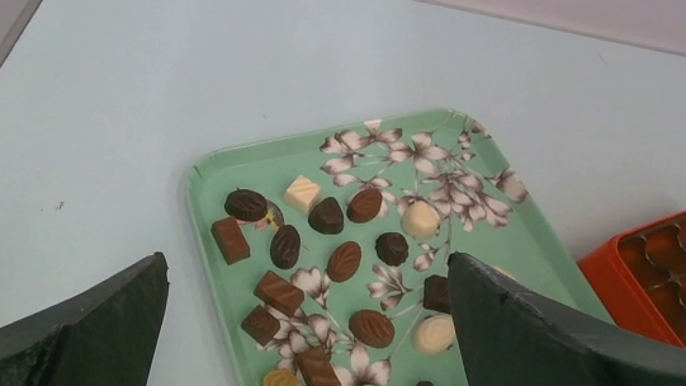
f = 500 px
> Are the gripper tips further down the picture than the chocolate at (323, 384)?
no
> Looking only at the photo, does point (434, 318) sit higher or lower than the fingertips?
lower
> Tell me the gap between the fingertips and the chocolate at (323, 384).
8.8 in
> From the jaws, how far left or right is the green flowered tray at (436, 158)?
5.0 in to the right
